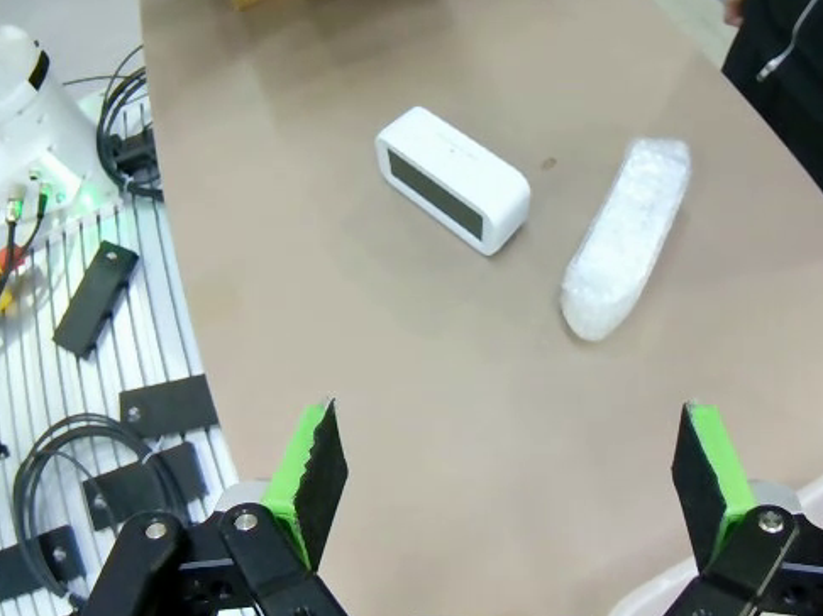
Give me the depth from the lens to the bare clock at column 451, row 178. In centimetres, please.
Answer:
48.0
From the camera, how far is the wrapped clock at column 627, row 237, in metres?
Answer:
0.442
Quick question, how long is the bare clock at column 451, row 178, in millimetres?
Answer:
140
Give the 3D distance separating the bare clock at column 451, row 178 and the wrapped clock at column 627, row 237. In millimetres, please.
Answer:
144
